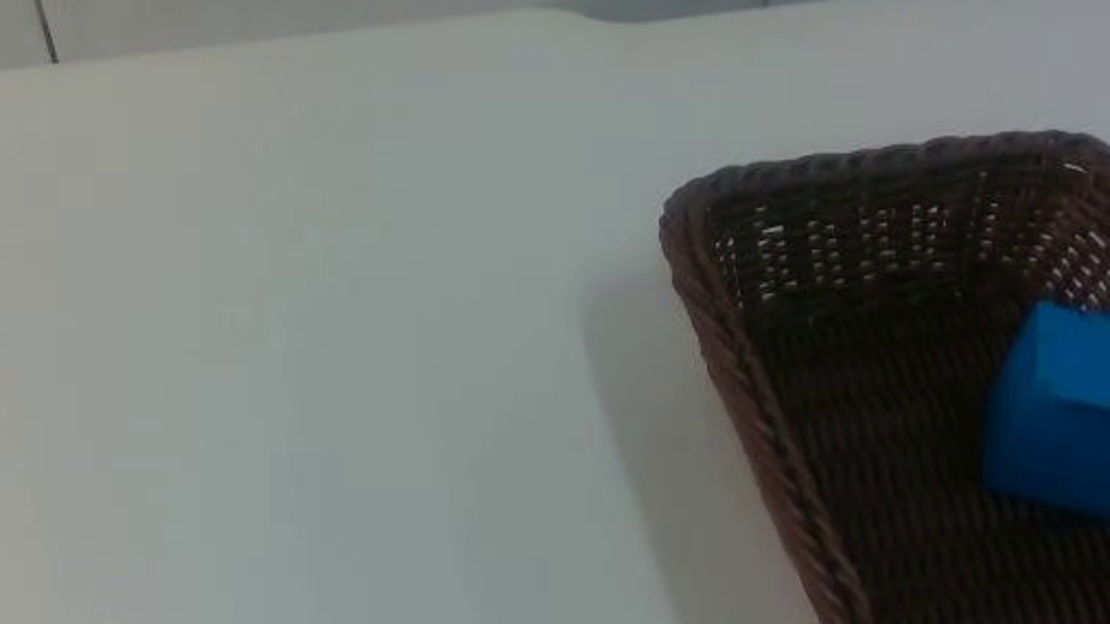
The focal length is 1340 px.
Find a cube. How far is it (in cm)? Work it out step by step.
Pixel: (1049, 412)
Edges: (1046, 301), (1046, 504)
Apparent size = 504 - 301 = 203 px
True size ≈ 7.2 cm
Depth = focal length · true size / apparent size = 1340 · 7.2 / 203 = 47.5 cm
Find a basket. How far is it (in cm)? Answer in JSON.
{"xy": [892, 165], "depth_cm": 53.8}
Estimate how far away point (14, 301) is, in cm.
60.6
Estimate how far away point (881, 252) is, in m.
0.555
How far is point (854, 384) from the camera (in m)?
0.539
